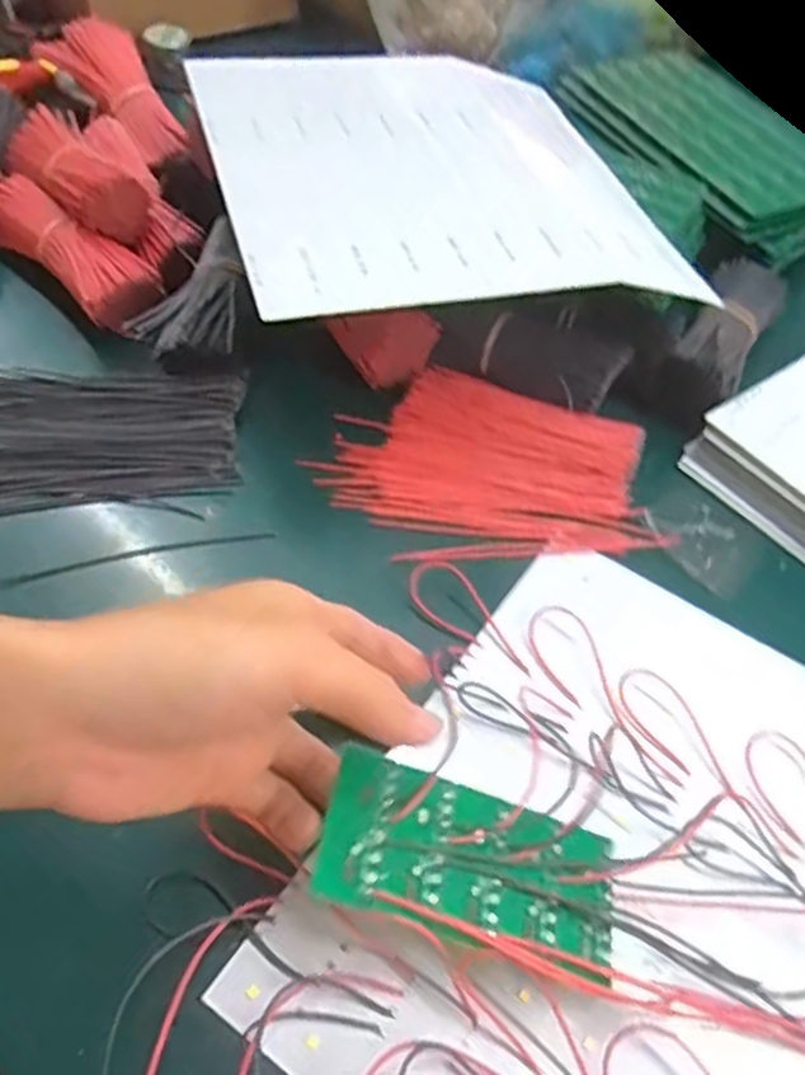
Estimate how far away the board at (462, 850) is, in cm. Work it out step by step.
Endpoints: (324, 817), (612, 910)
Actual size ≈ 9.4 cm
Size in pixels = √((612 - 324)² + (910 - 817)²) = 303 px
Focal length ≈ 850 px
Depth = focal length · actual size / size in pixels = 850 · 9.4 / 303 = 26.4 cm
